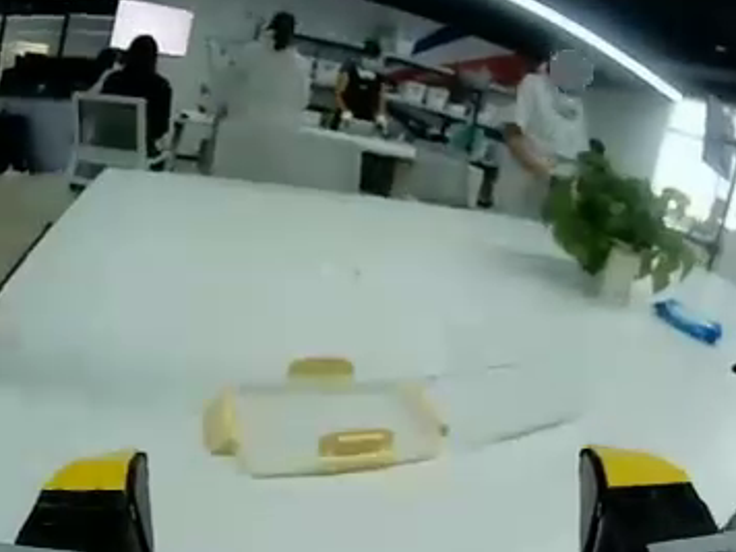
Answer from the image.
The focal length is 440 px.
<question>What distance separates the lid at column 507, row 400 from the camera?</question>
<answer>That's 17.6 inches.</answer>
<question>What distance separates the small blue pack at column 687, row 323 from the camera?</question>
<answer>That's 29.9 inches.</answer>
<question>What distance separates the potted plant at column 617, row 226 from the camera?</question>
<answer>That's 30.8 inches.</answer>
